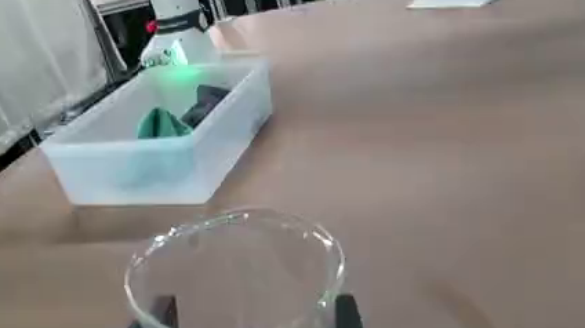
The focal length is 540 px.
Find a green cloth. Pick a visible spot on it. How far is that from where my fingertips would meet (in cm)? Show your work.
Where the fingertips would meet: pixel (254, 314), depth: about 15.6 cm
Green cloth: pixel (160, 124), depth: about 79.8 cm
Ahead = object depth - fingertip depth = 79.8 - 15.6 = 64.2 cm
Right of the fingertips: about -17.4 cm
Down from the fingertips: about -5.9 cm
Straight-line distance = sqrt(ahead^2 + right^2 + down^2) = sqrt(64.2^2 + (-17.4)^2 + (-5.9)^2) = 66.8 cm
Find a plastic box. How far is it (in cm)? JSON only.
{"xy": [105, 167], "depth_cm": 71.3}
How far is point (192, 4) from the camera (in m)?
1.290
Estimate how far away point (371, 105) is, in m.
0.869
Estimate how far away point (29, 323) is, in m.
0.551
